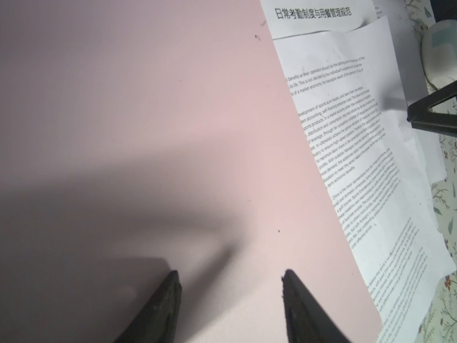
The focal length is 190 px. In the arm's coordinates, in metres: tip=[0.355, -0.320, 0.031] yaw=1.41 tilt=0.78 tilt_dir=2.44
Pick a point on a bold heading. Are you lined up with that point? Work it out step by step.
Bold heading: pixel (312, 13)
Going straight down, the gripper lands at: (217, 275)
Offset right in the image ≈ 0.090 m
Offset up in the image ≈ 0.200 m
Image right, in the arm's axes = (cos(yaw), sin(yaw)) = (cos(1.41), sin(1.41)) = (0.160, 0.987)
Image up, in the arm's axes = (-sin(yaw), cos(yaw)) = (-0.987, 0.160)
Move = offset right * image right + offset up * image up = 0.090 * (0.160, 0.987) + 0.200 * (-0.987, 0.160) = (-0.183, 0.121) m
New position = tip + move = (0.355, -0.320) + (-0.183, 0.121) = (0.172, -0.199) m
Distance to move = sqrt((-0.183)^2 + 0.121^2) = 0.219 m
Lined up (within 0.02 m)? 0.219 >= 0.02, so no
